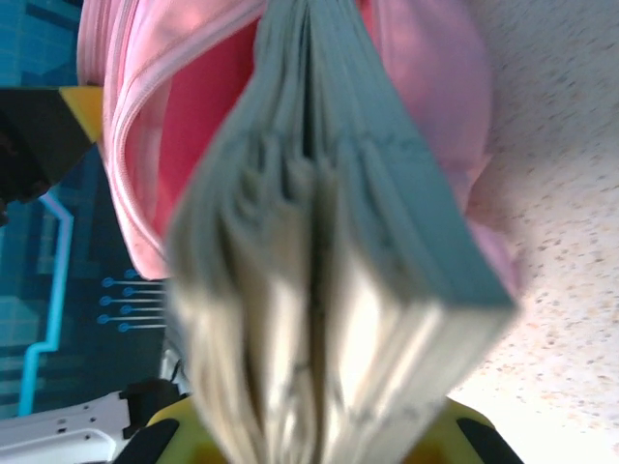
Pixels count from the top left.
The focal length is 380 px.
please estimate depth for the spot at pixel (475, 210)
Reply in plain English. The camera is separated from the spot at pixel (475, 210) by 28.9 cm.
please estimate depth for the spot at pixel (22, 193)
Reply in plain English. The camera is separated from the spot at pixel (22, 193) by 22.9 cm.
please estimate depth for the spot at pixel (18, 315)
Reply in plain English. The camera is separated from the spot at pixel (18, 315) by 65.1 cm.
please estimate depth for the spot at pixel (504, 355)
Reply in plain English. The camera is separated from the spot at pixel (504, 355) by 26.2 cm.
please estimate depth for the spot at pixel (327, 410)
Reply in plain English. The camera is separated from the spot at pixel (327, 410) by 6.5 cm.
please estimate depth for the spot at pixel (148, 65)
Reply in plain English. The camera is separated from the spot at pixel (148, 65) by 17.7 cm.
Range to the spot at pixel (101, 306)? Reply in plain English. The image puts the spot at pixel (101, 306) at a depth of 72.8 cm.
